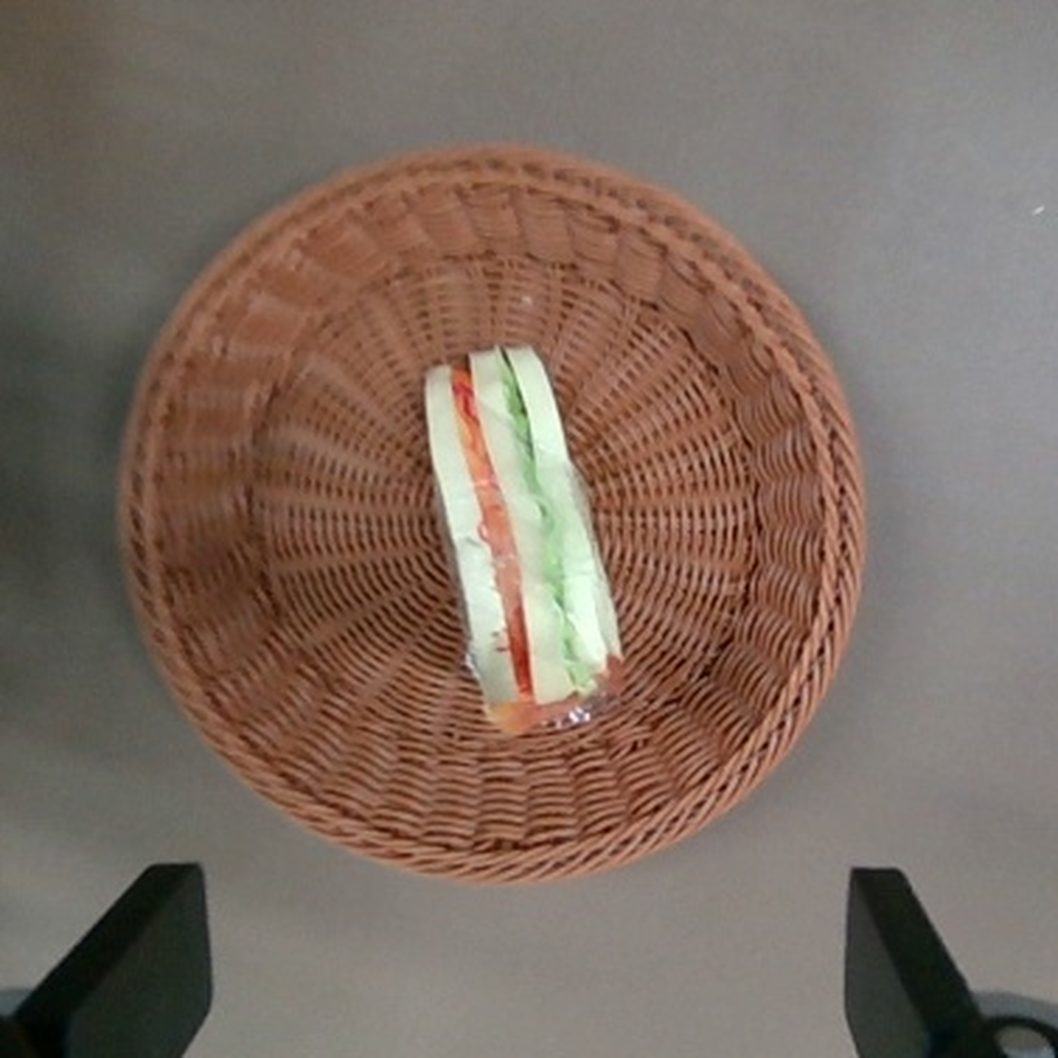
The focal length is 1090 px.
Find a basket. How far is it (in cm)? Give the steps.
Pixel: (276, 408)
Edges: (129, 425), (853, 606)
Size in pixels = √((853 - 129)² + (606 - 425)²) = 746 px
True size ≈ 29.0 cm
Depth = focal length × true size / size in pixels = 1090 × 29.0 / 746 = 42.4 cm
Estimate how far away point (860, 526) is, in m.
0.414
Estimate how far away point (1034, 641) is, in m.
0.479
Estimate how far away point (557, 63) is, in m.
0.440
